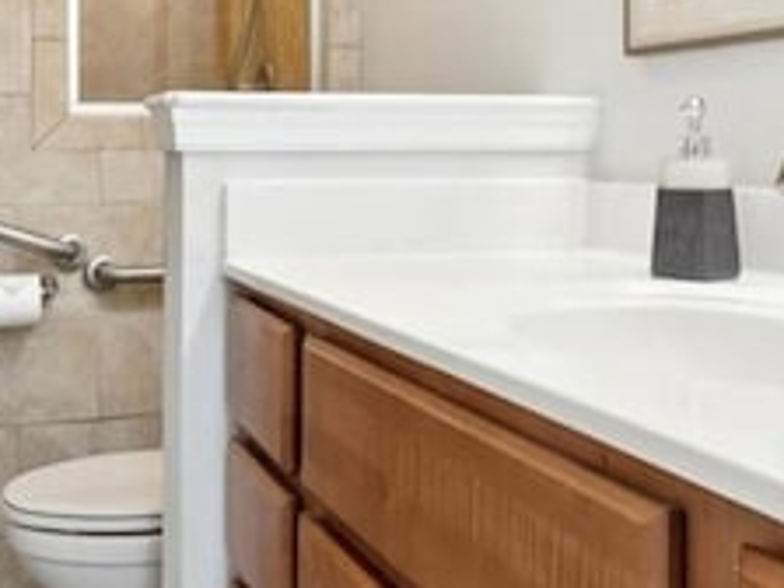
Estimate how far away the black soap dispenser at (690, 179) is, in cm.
116.6
